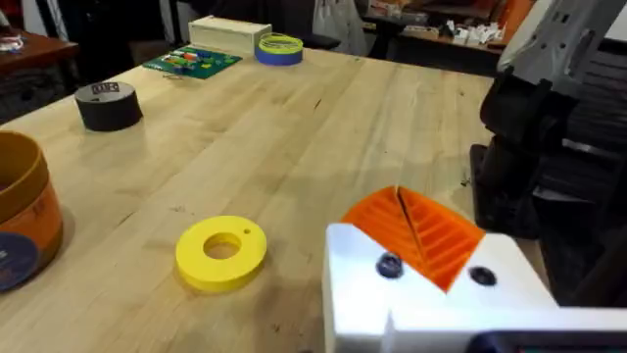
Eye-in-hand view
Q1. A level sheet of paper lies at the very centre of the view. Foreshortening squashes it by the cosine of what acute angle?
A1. 55 degrees

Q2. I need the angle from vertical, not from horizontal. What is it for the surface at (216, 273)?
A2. 89 degrees

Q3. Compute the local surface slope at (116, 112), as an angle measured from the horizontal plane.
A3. 88 degrees

